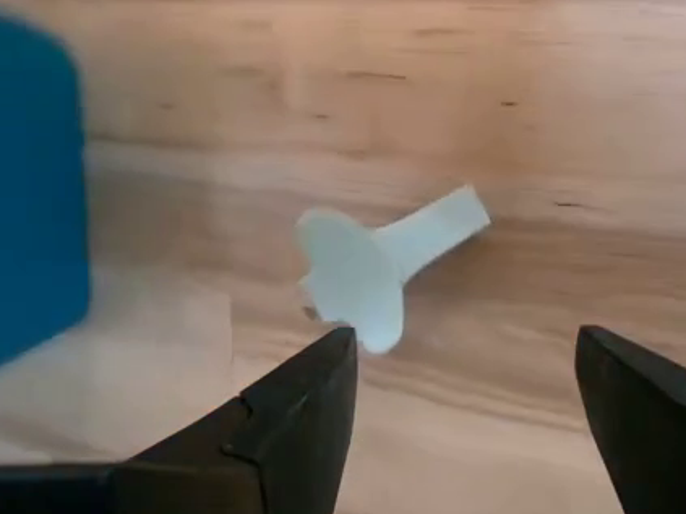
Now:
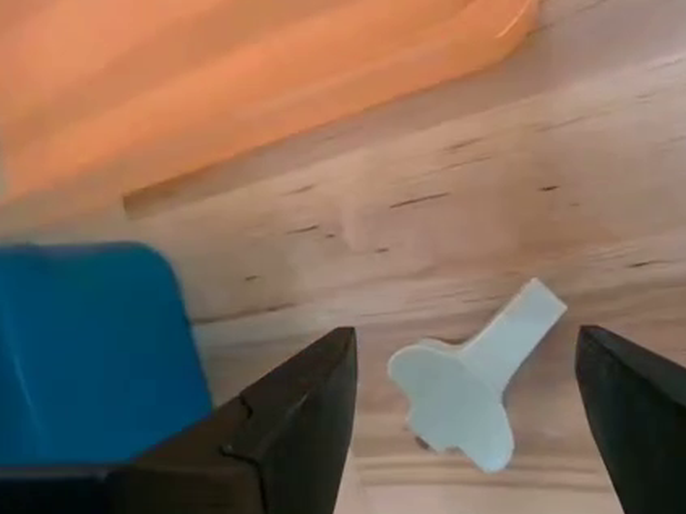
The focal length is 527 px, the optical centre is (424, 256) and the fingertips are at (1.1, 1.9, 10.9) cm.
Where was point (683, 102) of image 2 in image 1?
[663, 59]
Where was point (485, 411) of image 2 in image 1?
[386, 292]
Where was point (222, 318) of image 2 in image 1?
[122, 140]
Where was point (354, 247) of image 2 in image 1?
[291, 105]
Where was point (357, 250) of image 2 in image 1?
[293, 109]
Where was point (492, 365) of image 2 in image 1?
[404, 251]
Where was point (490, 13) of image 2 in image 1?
out of view
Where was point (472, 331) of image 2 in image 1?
[391, 218]
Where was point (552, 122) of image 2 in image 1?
[536, 37]
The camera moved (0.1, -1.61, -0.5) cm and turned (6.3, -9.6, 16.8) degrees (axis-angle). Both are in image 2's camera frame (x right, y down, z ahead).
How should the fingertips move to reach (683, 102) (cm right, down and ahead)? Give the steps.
Same point in image 1: (663, 59)
Lens distortion: small
Without the rotation = (663, 59) rotated by (-6.3, 9.6, -16.8) degrees = (700, 33)
Disparity in y = 33 - 102 = -69 px
Pixels from centre = 33 - 256 = -223 px
Depth = (focal length * move down - pixels from centre * move ahead) / disparity = (527 * (-1.61) - (-223) * (-0.5)) / (-69) = (-848.47 - 111.5) / (-69) = -959.97 / (-69) = 13.9 cm
Right of the camera = (x - centre x) * depth / focal length = (683 - 424) * 13.9 / 527 = 6.8 cm
Down from the camera = (y - centre y) * depth / focal length = (102 - 256) * 13.9 / 527 = -4.1 cm
From the fingertips = (right, down, depth) - fingertips = (6.8, -4.1, 13.9) - (1.1, 1.9, 10.9) = (5.7, -6.0, 3.0) cm
If I closed now, would that point be between the fingertips? no
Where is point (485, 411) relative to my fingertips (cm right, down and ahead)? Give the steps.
Same point in image 1: (386, 292)
Lens distortion: small
Without the rotation = (386, 292) rotated by (-6.3, 9.6, -16.8) degrees = (494, 347)
Disparity in y = 347 - 411 = -64 px
Pixels from centre = 347 - 256 = 91 px
Depth = (focal length * move down - pixels from centre * move ahead) / disparity = (527 * (-1.61) - 91 * (-0.5)) / (-64) = (-848.47 - (-45.5)) / (-64) = -802.97 / (-64) = 12.5 cm
Right of the camera = (x - centre x) * depth / focal length = (485 - 424) * 12.5 / 527 = 1.4 cm
Down from the camera = (y - centre y) * depth / focal length = (411 - 256) * 12.5 / 527 = 3.7 cm
From the fingertips = (right, down, depth) - fingertips = (1.4, 3.7, 12.5) - (1.1, 1.9, 10.9) = (0.3, 1.8, 1.6) cm
If I closed now, would that point be between the fingertips? no
